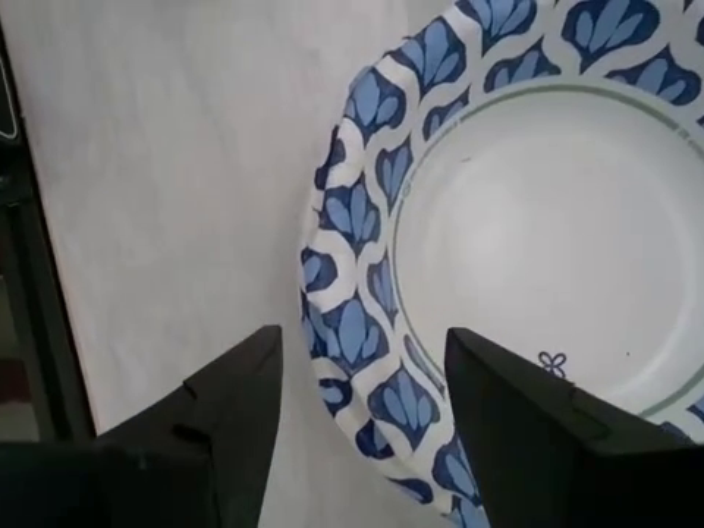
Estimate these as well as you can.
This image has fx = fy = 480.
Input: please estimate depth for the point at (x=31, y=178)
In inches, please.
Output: 7.2
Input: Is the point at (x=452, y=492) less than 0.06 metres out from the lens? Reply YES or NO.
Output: NO
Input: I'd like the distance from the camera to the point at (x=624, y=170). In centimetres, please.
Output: 16.8
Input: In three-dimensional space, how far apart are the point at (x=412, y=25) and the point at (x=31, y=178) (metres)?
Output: 0.171
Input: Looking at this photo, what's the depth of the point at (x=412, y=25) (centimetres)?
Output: 20.3
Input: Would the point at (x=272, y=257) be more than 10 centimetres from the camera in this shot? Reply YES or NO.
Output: YES
